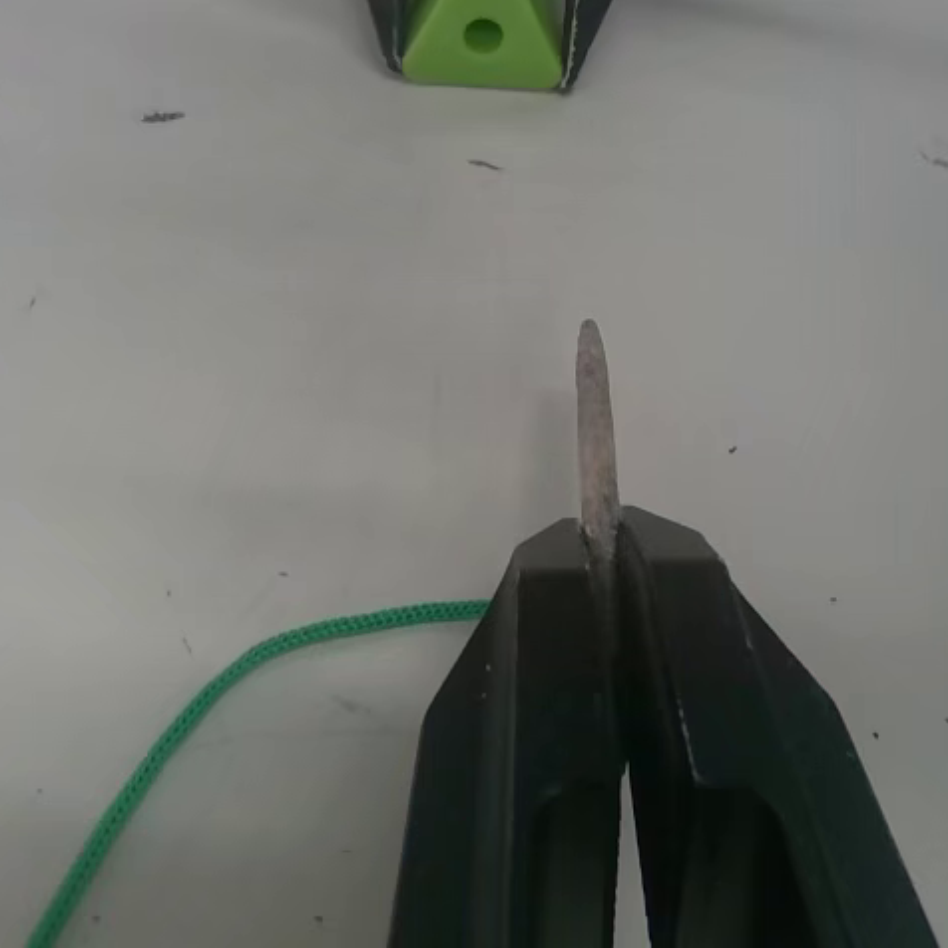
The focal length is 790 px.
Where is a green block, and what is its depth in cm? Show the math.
Location: (492, 40)
Endpoints: (407, 40), (556, 40)
Span in pixels = 556 - 407 = 149 px
Actual span ≈ 2.9 cm
Distance from the camera = focal length * actual span / span in pixels = 790 * 2.9 / 149 = 15.4 cm
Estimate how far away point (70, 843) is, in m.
0.095
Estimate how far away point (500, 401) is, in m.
0.127
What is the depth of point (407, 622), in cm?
10.9
